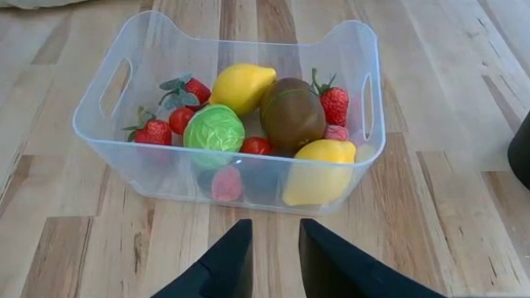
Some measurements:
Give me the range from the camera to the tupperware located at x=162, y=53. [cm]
31.8 cm
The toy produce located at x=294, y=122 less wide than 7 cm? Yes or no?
yes
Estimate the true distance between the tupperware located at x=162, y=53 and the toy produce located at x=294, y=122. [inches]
6.0 in
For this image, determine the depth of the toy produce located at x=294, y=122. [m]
0.258 m
